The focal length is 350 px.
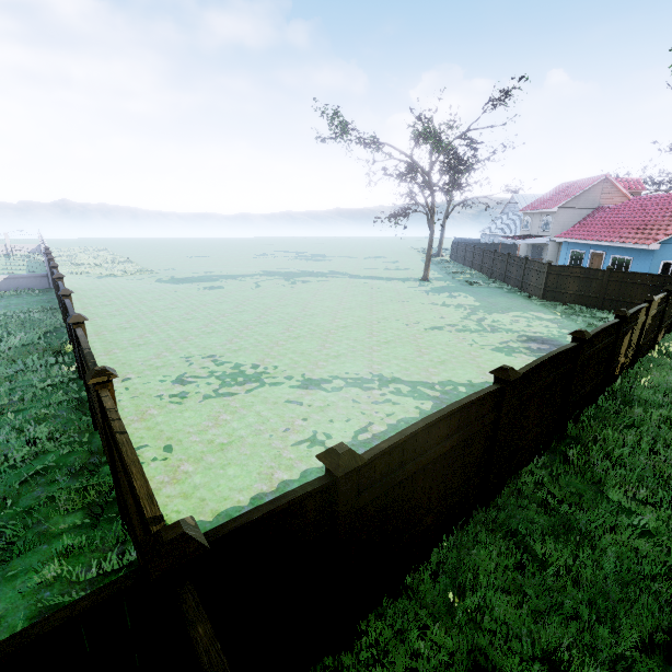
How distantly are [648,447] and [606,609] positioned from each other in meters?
4.14

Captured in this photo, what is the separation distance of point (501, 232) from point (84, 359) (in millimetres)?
58000

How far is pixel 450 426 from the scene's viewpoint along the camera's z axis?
428cm

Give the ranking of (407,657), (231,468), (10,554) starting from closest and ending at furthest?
(407,657) → (10,554) → (231,468)

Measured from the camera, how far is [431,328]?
1570 centimetres

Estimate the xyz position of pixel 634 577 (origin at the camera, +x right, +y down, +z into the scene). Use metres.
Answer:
(3.87, 3.12, 4.55)

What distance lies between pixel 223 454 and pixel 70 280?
83.2 ft

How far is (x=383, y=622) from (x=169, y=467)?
14.9ft

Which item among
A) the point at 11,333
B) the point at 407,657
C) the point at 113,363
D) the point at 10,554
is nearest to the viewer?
the point at 407,657

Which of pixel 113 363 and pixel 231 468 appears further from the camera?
pixel 113 363

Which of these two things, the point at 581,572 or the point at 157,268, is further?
the point at 157,268

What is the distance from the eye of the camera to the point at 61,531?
17.3 ft

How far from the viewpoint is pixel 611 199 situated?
113ft

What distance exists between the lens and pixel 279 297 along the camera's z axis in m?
21.4

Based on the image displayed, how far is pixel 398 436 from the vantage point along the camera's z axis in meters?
3.63

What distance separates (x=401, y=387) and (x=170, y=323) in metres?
10.9

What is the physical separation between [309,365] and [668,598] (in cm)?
898

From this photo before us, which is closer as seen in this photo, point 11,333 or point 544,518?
point 544,518

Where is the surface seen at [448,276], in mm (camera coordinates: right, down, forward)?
(10386, -5529, 32153)

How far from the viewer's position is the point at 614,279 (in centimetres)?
1881

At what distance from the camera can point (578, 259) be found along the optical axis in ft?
87.2

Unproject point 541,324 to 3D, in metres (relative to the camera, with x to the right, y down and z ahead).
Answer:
(9.94, -0.57, 16.83)

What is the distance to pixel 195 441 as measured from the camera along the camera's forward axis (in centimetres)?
742
